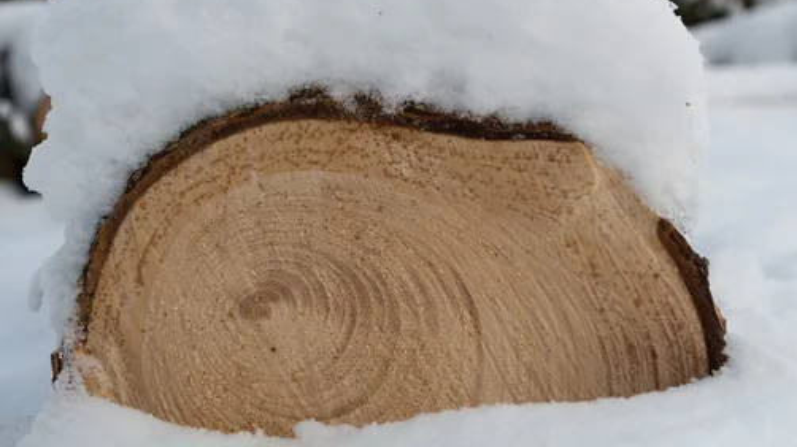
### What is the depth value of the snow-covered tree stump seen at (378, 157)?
784 millimeters

